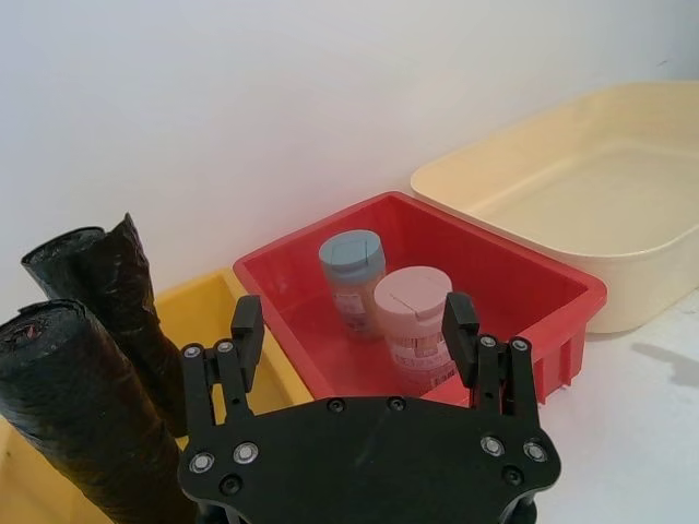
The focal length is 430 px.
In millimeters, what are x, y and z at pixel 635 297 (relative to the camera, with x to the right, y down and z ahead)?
(210, 25, 311)

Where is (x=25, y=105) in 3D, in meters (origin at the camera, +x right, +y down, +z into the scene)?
(-0.246, -0.121, 0.324)

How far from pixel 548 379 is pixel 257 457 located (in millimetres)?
238

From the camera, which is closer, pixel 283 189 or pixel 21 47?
pixel 21 47

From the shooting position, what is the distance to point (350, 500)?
9.5cm

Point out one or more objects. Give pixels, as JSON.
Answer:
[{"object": "garbage bag", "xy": [69, 409]}]

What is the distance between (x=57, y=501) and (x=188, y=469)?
281 millimetres

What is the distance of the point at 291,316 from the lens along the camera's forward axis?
0.444 m

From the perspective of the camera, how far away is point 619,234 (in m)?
0.443

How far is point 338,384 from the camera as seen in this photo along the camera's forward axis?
1.153 feet

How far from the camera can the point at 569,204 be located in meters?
0.515

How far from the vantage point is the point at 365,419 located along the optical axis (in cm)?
11.5

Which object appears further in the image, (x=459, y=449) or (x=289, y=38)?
(x=289, y=38)

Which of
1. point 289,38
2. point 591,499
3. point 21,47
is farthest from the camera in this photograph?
point 289,38

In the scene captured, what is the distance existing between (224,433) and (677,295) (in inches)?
14.78

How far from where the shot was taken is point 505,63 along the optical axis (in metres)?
0.541

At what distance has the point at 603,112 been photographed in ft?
1.863

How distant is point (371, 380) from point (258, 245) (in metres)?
0.196
